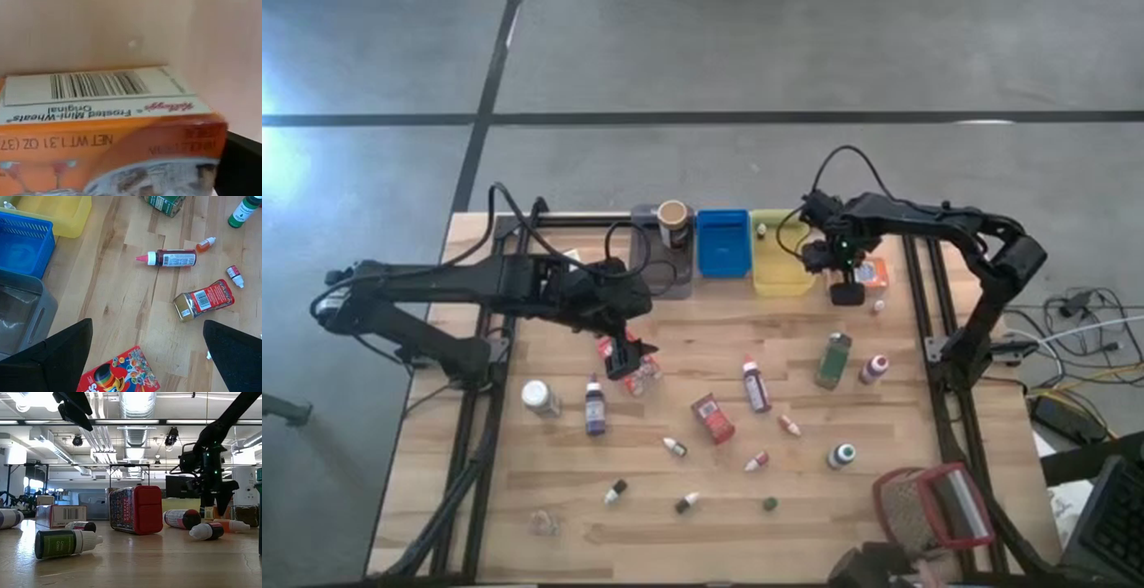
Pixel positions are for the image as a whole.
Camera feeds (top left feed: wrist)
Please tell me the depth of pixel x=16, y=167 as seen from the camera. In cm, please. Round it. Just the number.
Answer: 8
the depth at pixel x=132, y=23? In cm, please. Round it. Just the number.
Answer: 11
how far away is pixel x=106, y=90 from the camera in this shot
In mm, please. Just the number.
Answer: 100
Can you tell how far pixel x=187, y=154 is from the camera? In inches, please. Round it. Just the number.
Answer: 4
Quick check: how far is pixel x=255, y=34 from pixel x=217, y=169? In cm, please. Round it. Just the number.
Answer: 6
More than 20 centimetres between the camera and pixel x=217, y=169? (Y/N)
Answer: N
